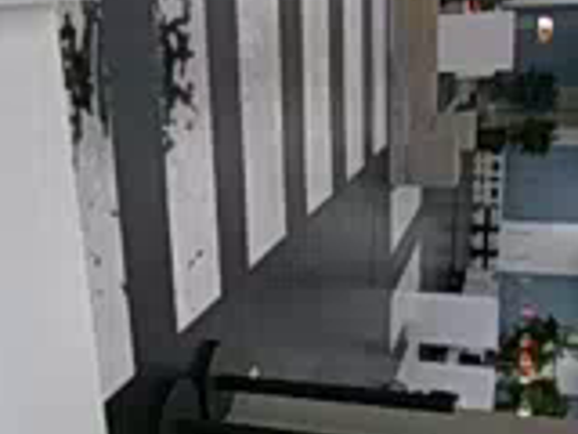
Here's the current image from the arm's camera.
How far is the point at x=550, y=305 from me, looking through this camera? Around 15.12 m.
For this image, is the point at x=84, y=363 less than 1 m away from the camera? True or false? True.
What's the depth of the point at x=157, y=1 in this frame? Around 2.40 m.
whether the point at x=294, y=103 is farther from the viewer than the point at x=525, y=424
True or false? True.
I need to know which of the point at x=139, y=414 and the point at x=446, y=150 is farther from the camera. The point at x=446, y=150.
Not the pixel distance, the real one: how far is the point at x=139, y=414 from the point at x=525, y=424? Around 1.48 m.
